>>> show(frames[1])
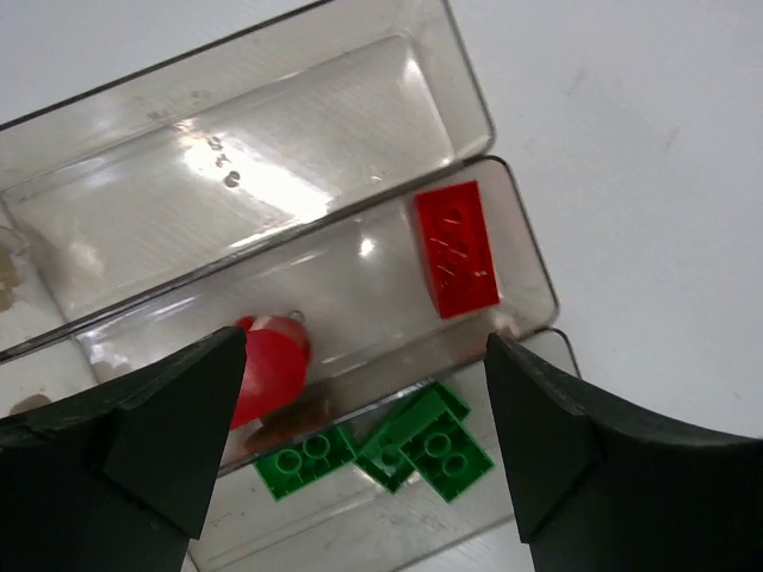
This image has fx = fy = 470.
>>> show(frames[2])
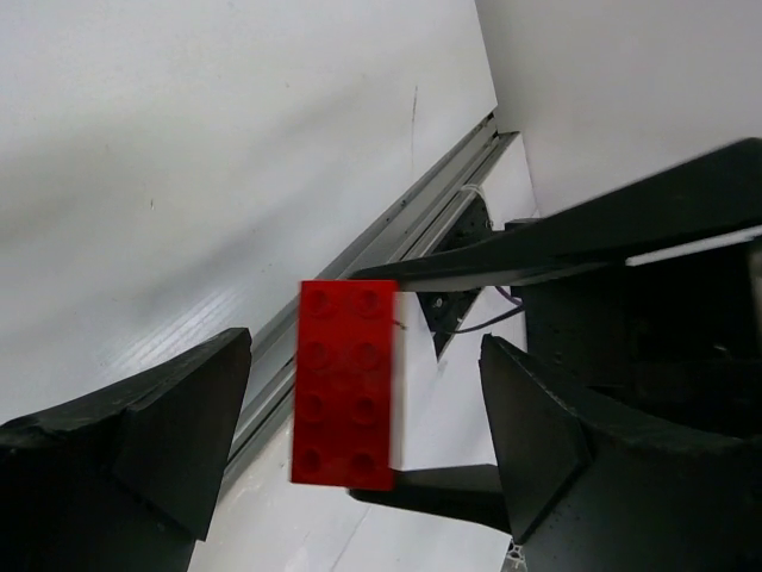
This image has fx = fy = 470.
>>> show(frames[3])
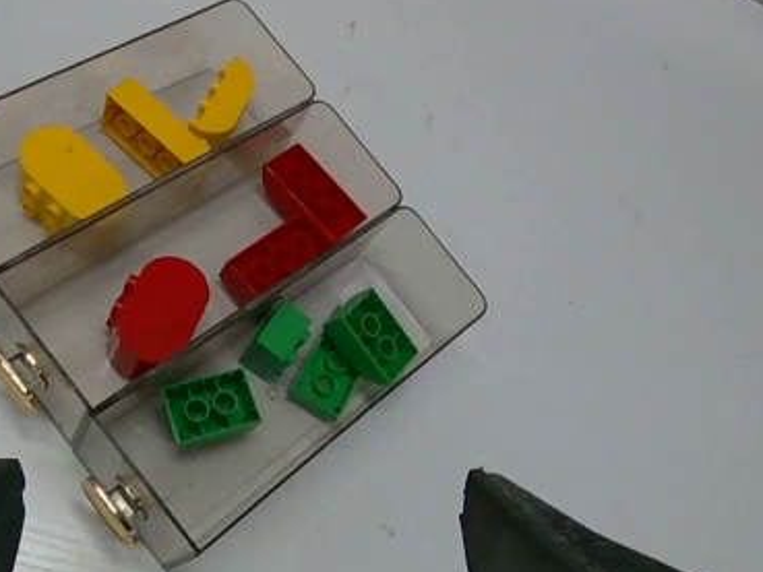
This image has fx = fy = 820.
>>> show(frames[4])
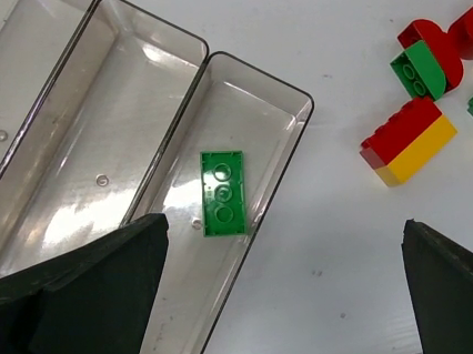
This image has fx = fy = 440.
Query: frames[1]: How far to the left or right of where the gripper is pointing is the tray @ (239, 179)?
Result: left: 68 mm
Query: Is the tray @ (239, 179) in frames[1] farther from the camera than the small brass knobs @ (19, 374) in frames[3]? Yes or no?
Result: no
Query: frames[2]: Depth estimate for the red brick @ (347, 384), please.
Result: approximately 145 mm
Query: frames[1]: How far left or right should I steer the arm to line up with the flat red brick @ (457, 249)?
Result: right: 43 mm
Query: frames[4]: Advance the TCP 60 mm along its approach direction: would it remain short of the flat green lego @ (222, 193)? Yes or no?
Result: yes
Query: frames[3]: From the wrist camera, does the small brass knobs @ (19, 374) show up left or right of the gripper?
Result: left
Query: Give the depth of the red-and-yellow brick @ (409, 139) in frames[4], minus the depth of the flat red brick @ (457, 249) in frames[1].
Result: 104 mm
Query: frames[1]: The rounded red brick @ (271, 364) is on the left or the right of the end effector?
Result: left
